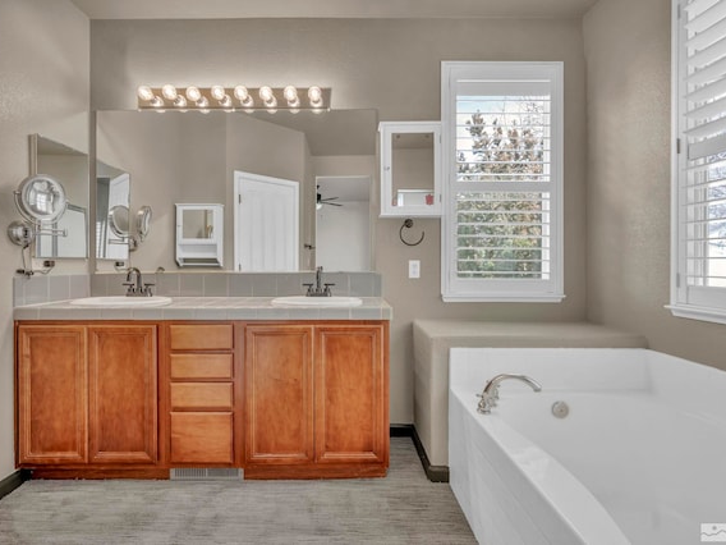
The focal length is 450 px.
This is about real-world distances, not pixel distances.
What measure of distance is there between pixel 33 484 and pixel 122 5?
280 centimetres

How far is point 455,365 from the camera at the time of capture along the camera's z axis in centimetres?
224

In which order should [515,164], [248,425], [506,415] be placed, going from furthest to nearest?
[515,164]
[248,425]
[506,415]

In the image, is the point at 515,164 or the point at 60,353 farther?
the point at 515,164

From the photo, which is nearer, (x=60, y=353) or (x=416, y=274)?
(x=60, y=353)

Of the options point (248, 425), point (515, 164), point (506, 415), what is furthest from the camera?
point (515, 164)

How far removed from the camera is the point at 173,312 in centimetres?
236

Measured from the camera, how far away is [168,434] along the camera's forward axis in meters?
2.35

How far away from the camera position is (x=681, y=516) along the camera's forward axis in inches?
63.6

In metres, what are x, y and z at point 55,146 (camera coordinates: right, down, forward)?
(-1.78, -0.73, 2.61)

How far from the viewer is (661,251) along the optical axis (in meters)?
2.20

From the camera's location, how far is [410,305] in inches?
117

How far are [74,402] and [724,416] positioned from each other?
298cm

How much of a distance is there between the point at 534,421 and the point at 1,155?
2.90 metres

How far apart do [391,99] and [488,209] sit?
97cm

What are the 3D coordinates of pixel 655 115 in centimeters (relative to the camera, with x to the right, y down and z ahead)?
(148, -79, 224)

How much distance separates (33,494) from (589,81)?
3.95 m

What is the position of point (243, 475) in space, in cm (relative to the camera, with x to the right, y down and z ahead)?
(-64, 108, 239)

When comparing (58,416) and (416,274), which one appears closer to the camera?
(58,416)

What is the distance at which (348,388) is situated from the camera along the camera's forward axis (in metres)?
2.35

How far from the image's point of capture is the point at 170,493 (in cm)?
226

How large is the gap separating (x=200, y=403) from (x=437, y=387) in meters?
1.24

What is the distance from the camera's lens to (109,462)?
2.35 metres
